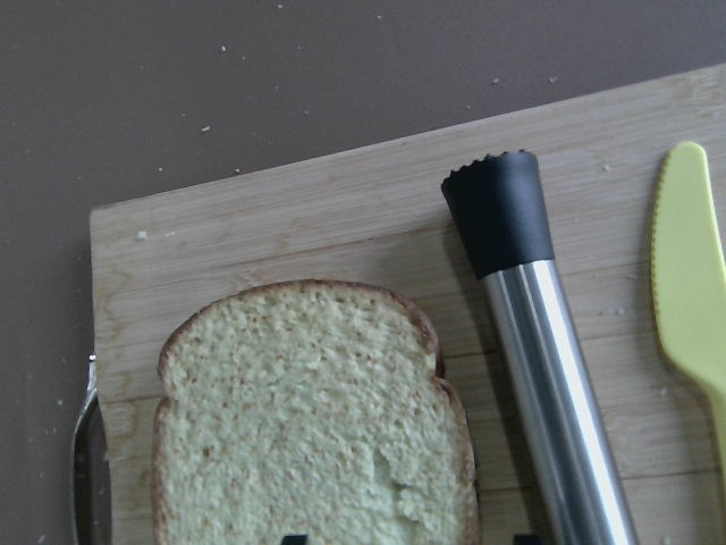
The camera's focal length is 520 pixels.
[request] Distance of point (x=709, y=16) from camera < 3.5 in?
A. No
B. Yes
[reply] A. No
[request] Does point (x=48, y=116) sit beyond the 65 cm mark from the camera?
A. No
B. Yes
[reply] A. No
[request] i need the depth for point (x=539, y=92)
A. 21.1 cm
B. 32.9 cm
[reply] A. 21.1 cm
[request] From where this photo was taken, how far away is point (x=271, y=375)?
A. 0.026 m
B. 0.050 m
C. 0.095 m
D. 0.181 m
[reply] D. 0.181 m
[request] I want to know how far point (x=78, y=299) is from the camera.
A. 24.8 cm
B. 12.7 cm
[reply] A. 24.8 cm
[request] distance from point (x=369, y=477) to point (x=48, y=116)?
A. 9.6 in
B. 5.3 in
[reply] A. 9.6 in
